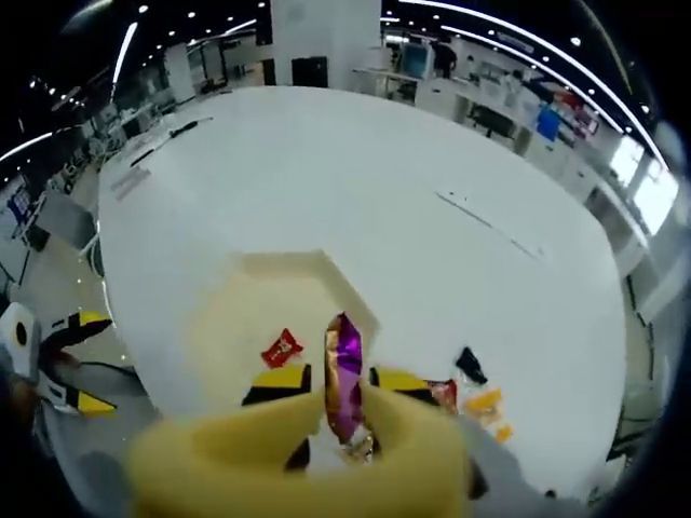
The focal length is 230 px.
- At which pixel can you see a red packet, and how far away, in centimetres?
= (x=283, y=348), 22.0 cm
- In terms of distance to the camera, which is greater: pixel (x=334, y=237) or the upright purple packet at (x=346, y=372)?
= pixel (x=334, y=237)
- Give me the depth of pixel (x=423, y=266). [centimetres] Just the number.
= 30.6
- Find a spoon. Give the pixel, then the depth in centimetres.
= not in this picture
- Need depth of pixel (x=400, y=367) from the camera. [centimetres] Just the number.
= 22.8
